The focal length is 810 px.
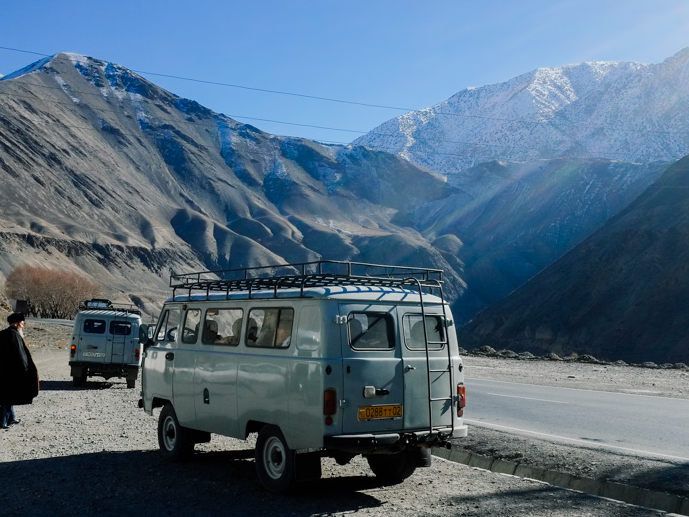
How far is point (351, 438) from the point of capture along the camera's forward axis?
8133mm

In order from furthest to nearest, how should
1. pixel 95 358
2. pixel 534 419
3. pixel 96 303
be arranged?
pixel 96 303, pixel 95 358, pixel 534 419

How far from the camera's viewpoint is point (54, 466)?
398 inches

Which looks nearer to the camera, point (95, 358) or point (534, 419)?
point (534, 419)

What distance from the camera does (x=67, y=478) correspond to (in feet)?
30.9

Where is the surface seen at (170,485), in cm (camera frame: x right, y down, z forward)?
(-202, 264, 929)

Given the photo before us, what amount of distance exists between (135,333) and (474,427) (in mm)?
12477

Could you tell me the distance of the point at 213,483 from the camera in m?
9.40

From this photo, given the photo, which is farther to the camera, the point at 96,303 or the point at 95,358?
the point at 96,303

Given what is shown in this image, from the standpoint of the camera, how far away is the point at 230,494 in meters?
8.83

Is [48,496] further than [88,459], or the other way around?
[88,459]

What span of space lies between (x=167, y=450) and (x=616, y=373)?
21451 millimetres

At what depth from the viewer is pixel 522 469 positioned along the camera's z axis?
10.3m

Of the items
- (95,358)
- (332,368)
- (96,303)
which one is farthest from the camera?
(96,303)

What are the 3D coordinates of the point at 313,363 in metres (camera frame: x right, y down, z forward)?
(-0.32, 1.07, 8.24)

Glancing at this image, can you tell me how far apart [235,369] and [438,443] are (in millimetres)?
2455

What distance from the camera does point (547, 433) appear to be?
43.2 feet

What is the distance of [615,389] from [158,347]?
14.8 m

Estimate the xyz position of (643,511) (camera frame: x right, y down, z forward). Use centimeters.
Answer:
(295, 250, 809)

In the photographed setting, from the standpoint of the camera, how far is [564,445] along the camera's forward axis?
11773 mm

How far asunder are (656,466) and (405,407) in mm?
3612

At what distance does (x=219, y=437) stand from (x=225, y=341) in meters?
3.62

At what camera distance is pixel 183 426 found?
33.9 feet
